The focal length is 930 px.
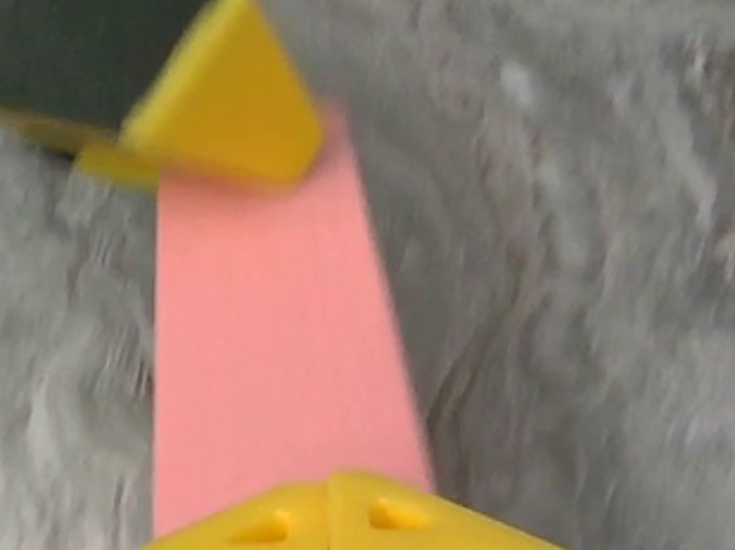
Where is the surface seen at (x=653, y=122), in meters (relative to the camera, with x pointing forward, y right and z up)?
(0.355, 0.108, 0.059)

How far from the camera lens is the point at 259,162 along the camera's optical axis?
0.173 m

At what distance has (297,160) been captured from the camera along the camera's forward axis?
0.178 meters

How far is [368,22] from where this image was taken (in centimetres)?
41.4

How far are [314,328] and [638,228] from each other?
0.628 ft

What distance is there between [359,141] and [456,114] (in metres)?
0.041

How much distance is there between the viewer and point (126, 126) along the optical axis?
0.156m

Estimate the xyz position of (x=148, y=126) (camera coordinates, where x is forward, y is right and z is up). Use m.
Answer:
(0.156, -0.038, 0.025)

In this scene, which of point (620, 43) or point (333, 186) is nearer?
point (333, 186)

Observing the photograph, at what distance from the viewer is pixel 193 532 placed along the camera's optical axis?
82 millimetres

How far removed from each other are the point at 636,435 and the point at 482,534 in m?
0.194

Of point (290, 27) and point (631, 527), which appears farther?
point (290, 27)

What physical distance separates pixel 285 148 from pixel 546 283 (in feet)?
0.484

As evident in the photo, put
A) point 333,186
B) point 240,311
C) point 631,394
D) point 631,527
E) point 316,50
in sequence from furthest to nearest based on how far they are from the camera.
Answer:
point 316,50
point 631,394
point 631,527
point 333,186
point 240,311

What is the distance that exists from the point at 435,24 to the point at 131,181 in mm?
202

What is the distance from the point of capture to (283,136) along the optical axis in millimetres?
174

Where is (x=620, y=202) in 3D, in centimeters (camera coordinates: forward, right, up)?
(32.5, 8.7, 2.6)

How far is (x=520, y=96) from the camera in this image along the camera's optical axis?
14.54 inches

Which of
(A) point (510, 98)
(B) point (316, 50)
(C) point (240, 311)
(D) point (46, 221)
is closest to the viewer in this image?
(C) point (240, 311)

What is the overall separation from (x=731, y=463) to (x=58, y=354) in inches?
7.77

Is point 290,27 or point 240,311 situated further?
point 290,27

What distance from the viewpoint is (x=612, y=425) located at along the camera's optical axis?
0.868ft

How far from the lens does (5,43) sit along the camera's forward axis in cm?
15.2
